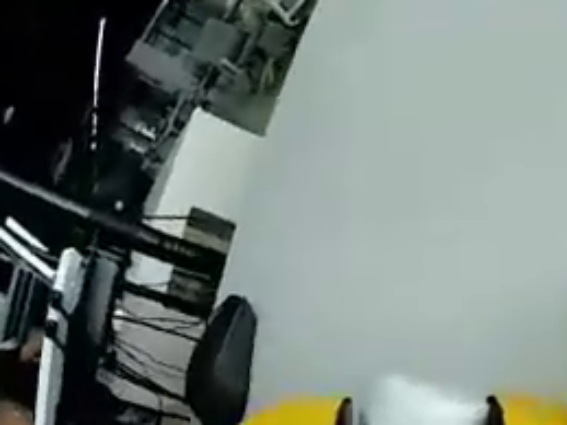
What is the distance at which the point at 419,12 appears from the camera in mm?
260

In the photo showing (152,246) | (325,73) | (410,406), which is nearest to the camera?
(410,406)

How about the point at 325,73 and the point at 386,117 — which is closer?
the point at 386,117

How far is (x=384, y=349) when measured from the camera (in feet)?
0.58

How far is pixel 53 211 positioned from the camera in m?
0.51

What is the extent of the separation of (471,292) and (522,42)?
10.3 cm

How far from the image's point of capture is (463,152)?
173mm

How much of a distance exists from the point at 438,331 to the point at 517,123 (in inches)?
3.17

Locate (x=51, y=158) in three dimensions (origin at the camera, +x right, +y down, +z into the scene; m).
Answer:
(-2.698, -0.549, 4.770)

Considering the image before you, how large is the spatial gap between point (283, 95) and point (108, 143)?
503.0cm

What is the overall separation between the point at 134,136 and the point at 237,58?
1.64m

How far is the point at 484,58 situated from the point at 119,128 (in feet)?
17.56

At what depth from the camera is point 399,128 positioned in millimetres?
228

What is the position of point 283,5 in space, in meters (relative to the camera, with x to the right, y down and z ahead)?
(-0.055, -1.325, 2.788)

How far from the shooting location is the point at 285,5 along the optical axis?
278.0cm

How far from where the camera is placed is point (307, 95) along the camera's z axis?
0.41 meters

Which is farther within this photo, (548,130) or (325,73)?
(325,73)

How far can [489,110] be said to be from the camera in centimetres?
16.5

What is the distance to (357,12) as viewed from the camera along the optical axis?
375 mm

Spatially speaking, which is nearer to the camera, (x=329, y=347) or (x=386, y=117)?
(x=329, y=347)

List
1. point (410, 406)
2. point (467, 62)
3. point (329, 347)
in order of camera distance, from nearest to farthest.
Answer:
point (410, 406) → point (467, 62) → point (329, 347)

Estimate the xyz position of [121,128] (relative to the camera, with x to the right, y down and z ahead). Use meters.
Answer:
(-1.920, -0.923, 5.068)

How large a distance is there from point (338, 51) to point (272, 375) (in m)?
0.27
